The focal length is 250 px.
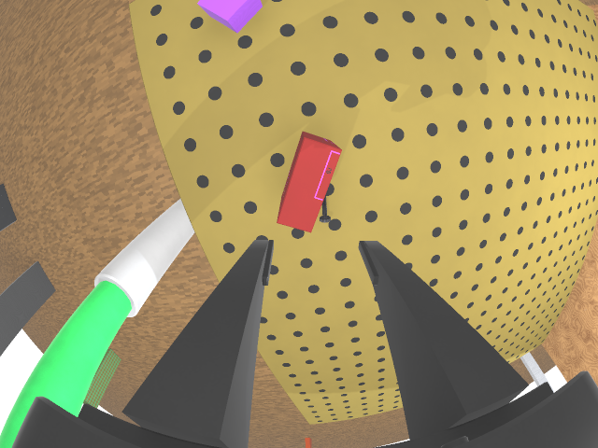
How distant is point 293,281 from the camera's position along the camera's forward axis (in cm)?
30.2

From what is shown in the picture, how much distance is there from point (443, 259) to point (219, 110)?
1.068 feet

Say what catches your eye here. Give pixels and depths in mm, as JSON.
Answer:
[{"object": "bolt", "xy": [324, 213], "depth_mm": 254}, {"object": "box", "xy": [307, 181], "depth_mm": 177}, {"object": "cube", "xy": [232, 11], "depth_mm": 144}]

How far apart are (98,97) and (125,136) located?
0.254 m

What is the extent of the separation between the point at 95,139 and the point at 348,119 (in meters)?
1.160

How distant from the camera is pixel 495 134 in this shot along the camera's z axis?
0.218m

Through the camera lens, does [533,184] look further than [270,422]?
No

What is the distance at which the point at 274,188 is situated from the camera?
251 mm

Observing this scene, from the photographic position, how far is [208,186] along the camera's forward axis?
0.249 meters

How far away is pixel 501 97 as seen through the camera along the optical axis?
197 mm

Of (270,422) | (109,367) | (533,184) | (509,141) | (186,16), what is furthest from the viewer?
(270,422)

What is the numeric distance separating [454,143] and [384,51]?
12.4 cm

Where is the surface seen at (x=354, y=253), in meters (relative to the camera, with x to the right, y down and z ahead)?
(0.066, 0.035, 0.285)

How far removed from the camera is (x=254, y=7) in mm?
159

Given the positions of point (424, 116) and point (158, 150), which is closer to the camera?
point (424, 116)

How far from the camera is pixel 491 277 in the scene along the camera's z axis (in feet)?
1.018

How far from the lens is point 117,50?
642mm

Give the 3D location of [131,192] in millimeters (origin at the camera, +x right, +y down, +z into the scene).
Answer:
(-746, -139, 916)
